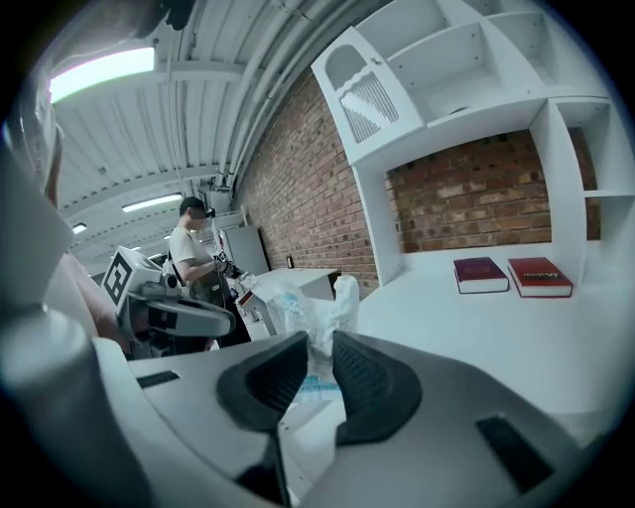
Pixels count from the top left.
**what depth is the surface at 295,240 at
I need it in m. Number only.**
1.615

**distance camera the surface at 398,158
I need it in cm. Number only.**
51.8

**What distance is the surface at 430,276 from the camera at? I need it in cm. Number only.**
54.1

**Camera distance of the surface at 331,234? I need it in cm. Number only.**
117.8

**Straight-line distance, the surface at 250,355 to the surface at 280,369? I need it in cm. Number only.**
2.1

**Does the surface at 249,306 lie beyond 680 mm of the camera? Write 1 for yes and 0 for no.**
1

